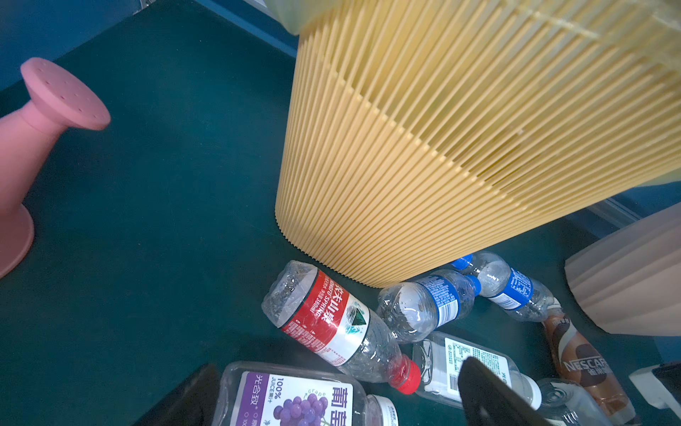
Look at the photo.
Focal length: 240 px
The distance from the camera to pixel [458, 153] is 12.4 cm.
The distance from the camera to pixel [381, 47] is 10.5 cm.
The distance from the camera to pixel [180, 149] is 29.0 cm.
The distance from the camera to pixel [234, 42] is 40.6 cm.
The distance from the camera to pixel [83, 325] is 19.4 cm.
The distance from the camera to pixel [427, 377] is 24.7 cm.
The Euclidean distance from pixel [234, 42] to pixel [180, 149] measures 23.9 cm.
